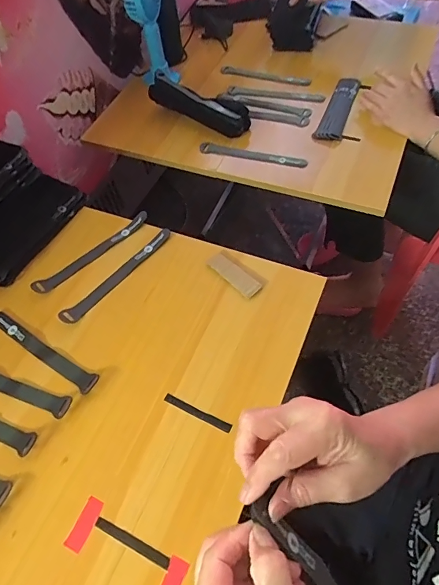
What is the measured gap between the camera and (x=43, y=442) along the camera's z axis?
45.6 cm

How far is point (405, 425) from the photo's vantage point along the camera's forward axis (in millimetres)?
324

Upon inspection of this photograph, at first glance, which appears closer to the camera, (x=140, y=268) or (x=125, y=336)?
(x=125, y=336)

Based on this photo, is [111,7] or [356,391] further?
[356,391]

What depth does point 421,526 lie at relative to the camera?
36.7 cm

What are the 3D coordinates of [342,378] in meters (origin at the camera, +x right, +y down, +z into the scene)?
(0.302, 0.211, 0.992)

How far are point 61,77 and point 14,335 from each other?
520 millimetres

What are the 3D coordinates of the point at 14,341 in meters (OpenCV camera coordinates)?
(-0.271, 0.064, 0.532)

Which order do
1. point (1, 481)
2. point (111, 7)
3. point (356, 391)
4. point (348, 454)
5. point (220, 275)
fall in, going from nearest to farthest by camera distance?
point (348, 454) → point (1, 481) → point (220, 275) → point (111, 7) → point (356, 391)

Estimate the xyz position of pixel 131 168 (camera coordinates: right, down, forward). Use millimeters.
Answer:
(-234, -332, 1080)

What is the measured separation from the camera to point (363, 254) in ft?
3.18

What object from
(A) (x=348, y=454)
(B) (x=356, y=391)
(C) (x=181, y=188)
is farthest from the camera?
(C) (x=181, y=188)

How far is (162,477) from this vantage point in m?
0.45

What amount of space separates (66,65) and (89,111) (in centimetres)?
10.4

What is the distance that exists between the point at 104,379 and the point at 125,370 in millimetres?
27

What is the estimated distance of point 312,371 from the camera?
1.00 metres

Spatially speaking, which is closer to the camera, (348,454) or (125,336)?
(348,454)

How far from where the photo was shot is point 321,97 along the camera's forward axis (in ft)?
2.63

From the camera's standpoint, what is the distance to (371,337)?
1135 mm

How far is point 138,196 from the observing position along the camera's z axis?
45.72 inches

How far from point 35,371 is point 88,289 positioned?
130 mm

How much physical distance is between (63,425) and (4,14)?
2.036 ft

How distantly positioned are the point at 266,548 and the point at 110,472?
0.784 ft
